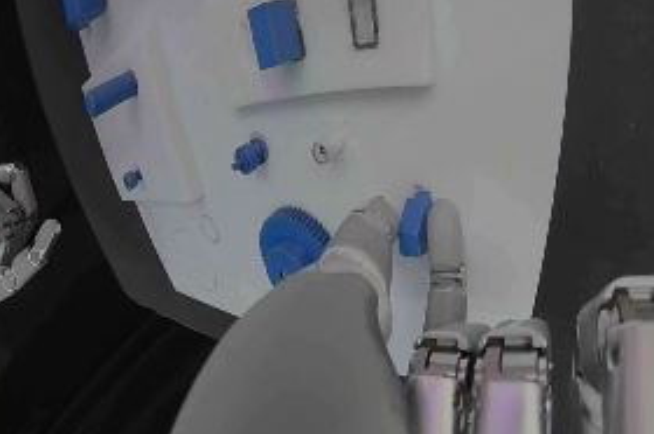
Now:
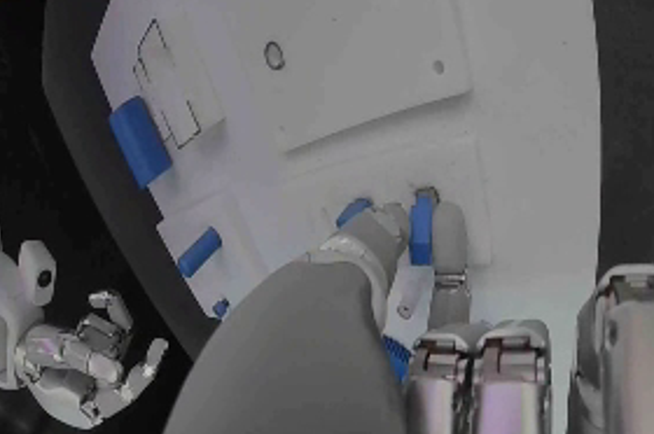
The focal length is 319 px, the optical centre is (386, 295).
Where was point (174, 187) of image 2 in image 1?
[105, 37]
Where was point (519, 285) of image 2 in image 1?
[464, 126]
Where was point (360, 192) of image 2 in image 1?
out of view
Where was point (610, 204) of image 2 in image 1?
[583, 29]
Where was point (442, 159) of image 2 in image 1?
out of view
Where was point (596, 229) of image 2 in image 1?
[565, 52]
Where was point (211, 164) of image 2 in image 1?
out of view
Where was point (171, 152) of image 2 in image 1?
out of view
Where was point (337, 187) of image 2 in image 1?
out of view
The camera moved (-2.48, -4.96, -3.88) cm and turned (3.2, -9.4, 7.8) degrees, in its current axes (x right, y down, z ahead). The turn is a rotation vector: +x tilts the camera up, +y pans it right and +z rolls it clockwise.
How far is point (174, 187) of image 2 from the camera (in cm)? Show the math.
Match in image 1: (105, 37)
Lens distortion: too large to triangulate
Estimated depth ≈ 25.2 cm
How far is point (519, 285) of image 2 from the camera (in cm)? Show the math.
Match in image 1: (464, 126)
Lens distortion: too large to triangulate
Estimated depth ≈ 15.7 cm
